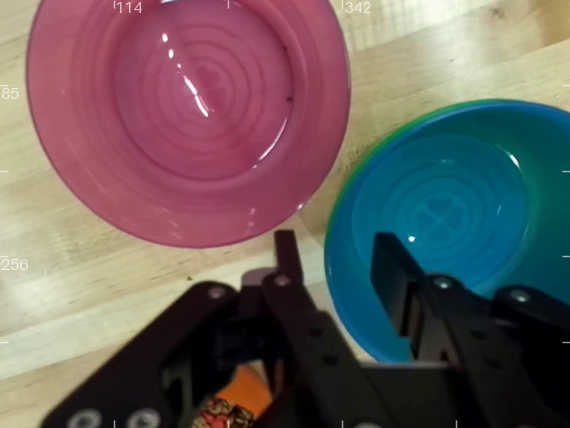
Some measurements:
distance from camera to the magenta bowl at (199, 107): 0.204 meters
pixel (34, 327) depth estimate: 0.243 meters
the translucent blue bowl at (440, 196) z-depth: 0.215 meters
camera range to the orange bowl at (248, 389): 0.224 meters
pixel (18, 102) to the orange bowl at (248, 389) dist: 0.182 meters
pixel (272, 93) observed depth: 0.205 meters
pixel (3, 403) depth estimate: 0.261 meters
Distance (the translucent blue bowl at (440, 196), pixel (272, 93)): 0.094 meters
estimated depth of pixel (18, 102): 0.202 meters
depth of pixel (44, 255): 0.229 meters
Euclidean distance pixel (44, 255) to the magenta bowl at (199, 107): 0.118 meters
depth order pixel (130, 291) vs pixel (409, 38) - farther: Pixel (130, 291)
